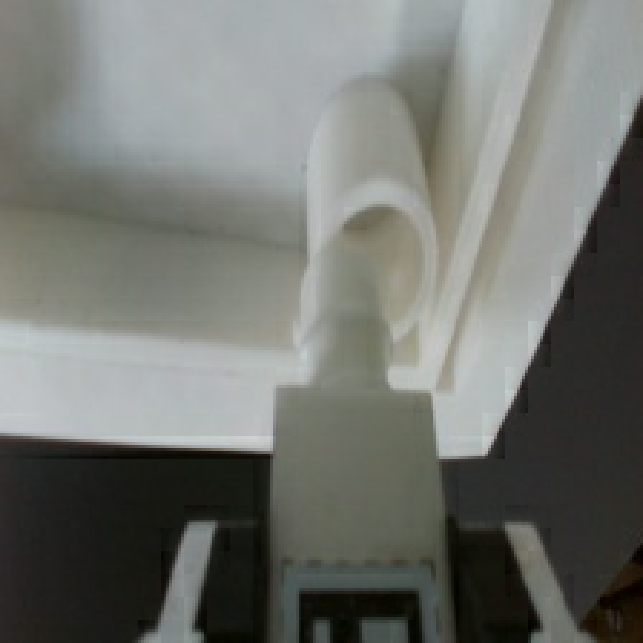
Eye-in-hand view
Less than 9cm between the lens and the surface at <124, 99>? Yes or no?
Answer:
no
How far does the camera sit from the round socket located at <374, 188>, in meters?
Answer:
0.104
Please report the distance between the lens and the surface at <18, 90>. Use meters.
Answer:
0.117
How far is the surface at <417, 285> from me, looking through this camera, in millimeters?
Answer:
116
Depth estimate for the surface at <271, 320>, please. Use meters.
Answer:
0.132
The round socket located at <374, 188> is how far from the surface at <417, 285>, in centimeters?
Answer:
2.1
